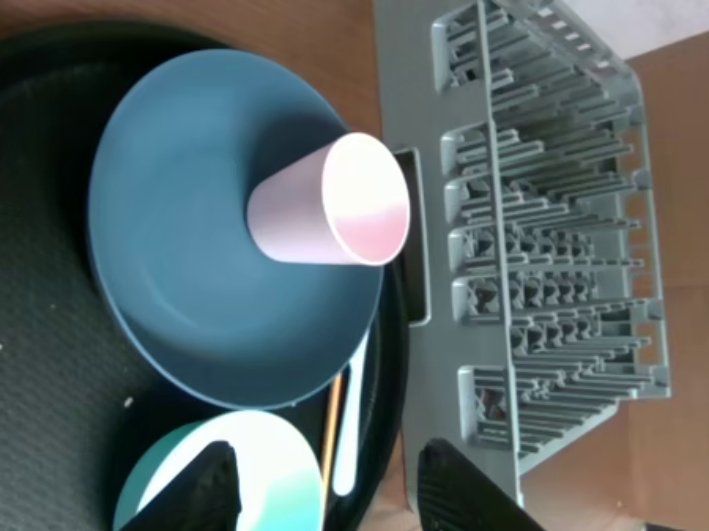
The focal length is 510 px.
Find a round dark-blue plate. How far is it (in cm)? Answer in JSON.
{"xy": [248, 323], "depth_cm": 33.2}
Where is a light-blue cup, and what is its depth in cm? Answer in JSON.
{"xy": [279, 528], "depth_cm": 30.9}
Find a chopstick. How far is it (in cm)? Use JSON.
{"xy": [331, 434], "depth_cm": 37.2}
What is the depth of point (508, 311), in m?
0.386
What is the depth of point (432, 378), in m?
0.426
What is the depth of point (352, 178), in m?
0.310
